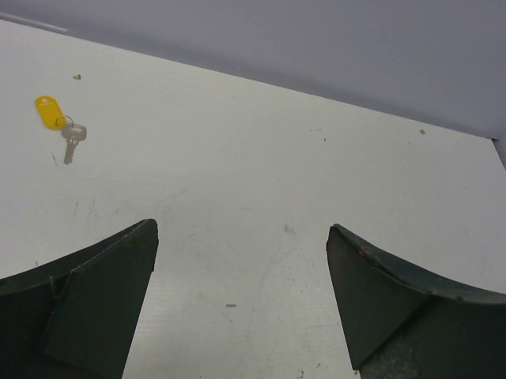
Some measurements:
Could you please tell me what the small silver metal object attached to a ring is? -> A key.
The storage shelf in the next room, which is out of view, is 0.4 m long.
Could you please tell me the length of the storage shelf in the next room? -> 0.4 m
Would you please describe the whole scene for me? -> A pale, slightly marked flat surface fills most of the view, with a plain grey area behind it. A silver key with a yellow tag lies towards the upper left. Two dark gripper fingers reach in from the lower corners.
The yellow-headed key @ (49,112) is on the left or the right of the end effector? -> Left.
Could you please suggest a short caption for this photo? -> Tagged key on a pale surface
Give me the depth of the yellow-headed key @ (49,112). In cm, please. -> 36.0 centimeters.
